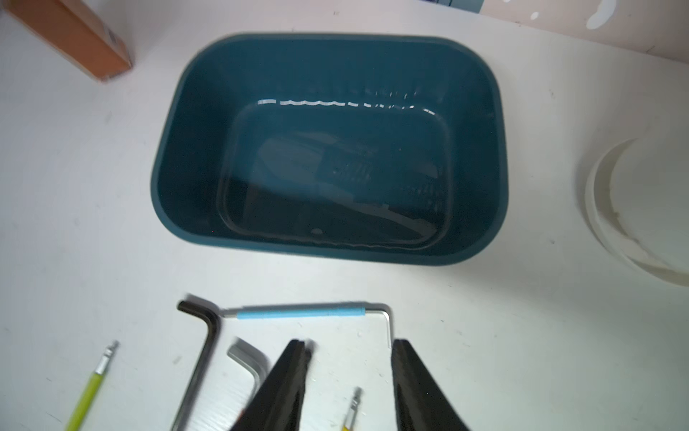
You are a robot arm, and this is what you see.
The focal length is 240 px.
the desktop near [92, 186] observed depth: 244 millimeters.
the blue hex key range from camera: 206 millimeters.
box pixel: [336, 49]
